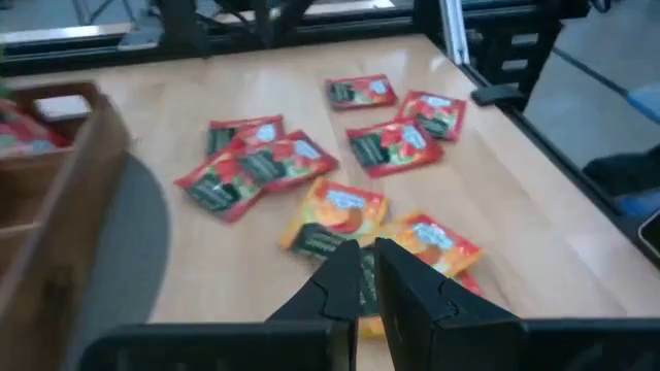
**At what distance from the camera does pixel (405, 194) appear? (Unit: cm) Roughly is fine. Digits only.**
28

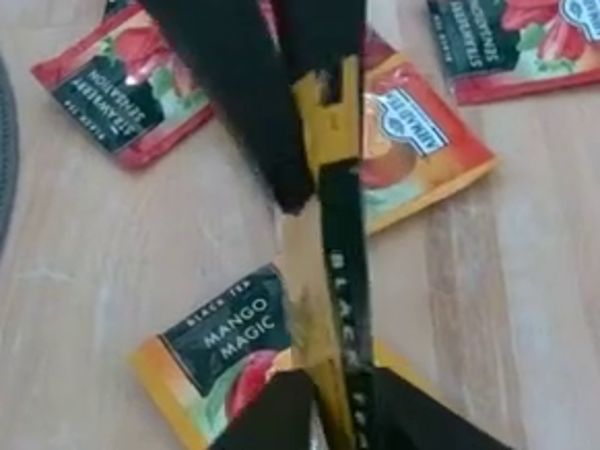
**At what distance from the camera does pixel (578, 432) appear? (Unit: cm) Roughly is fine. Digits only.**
18

